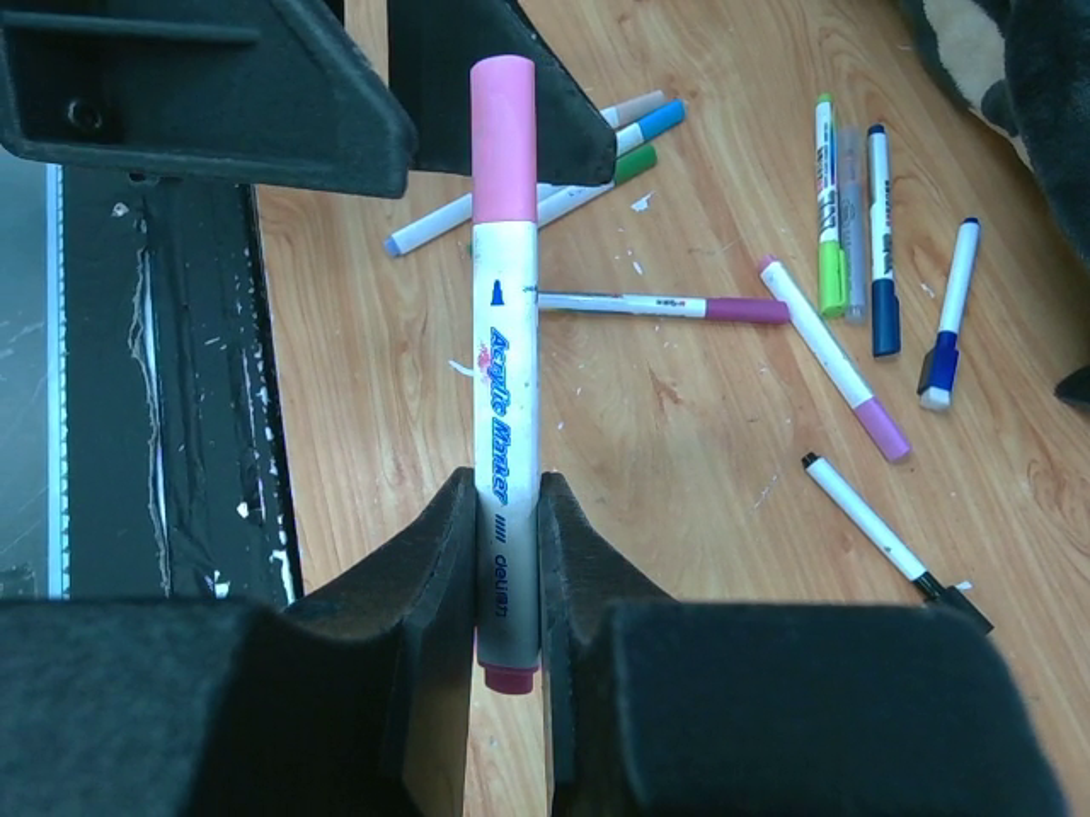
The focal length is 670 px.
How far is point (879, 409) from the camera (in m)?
0.32
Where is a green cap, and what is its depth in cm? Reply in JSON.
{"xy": [641, 160], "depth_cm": 38.3}
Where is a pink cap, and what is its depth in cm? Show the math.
Position in the image: (501, 80)
Edge pixels: (502, 57), (505, 220)
Apparent size = sqrt((505 - 502)**2 + (220 - 57)**2) = 163 px
Physical size ~ 3.0 cm
Depth = focal length * physical size / apparent size = 670 * 3.0 / 163 = 12.3 cm
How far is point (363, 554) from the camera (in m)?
0.33
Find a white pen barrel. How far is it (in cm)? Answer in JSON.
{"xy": [966, 245], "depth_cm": 34.1}
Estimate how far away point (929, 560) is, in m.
0.30
